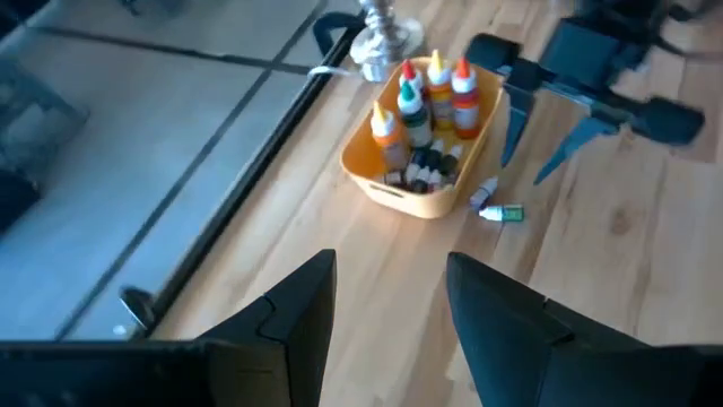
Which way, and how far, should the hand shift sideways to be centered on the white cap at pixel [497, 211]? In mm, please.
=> Best guess: 144 mm to the right.
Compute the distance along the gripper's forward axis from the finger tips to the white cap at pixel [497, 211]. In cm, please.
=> The white cap at pixel [497, 211] is 30.0 cm ahead.
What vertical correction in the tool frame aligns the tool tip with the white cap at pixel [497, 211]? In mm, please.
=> The gripper's vertical error to the white cap at pixel [497, 211], expressed in its own frame, is 96 mm down.
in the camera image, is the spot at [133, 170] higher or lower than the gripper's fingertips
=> The spot at [133, 170] is higher in the camera image.
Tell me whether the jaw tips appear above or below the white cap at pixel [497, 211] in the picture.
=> In the picture, the jaw tips are below the white cap at pixel [497, 211].
